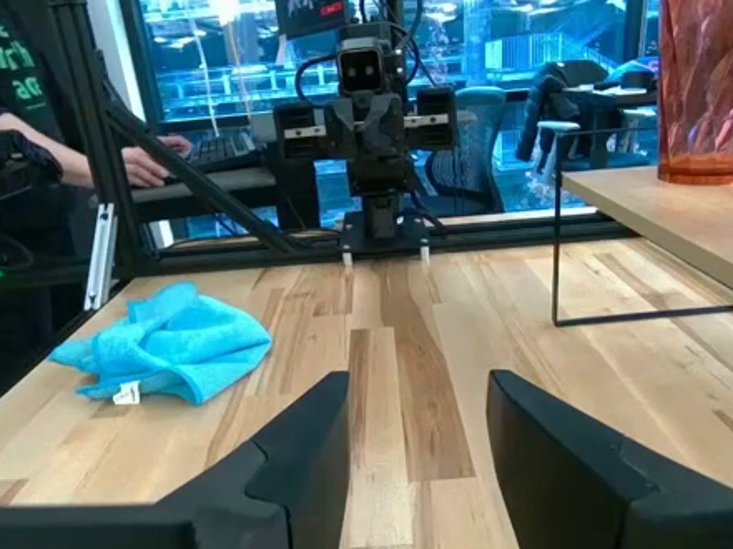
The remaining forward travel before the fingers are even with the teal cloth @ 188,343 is 35 centimetres.
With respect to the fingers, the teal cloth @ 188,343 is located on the left.
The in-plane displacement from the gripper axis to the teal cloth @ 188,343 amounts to 18 centimetres left and 15 centimetres down.
